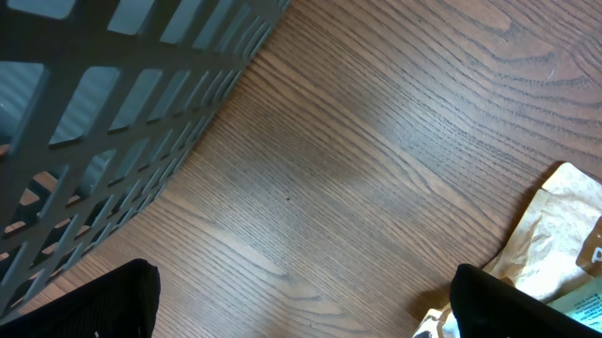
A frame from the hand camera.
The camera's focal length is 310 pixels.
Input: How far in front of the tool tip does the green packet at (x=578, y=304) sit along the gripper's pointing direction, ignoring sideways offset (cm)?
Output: 8.2
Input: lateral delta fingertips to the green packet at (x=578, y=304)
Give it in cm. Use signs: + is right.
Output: 19.8
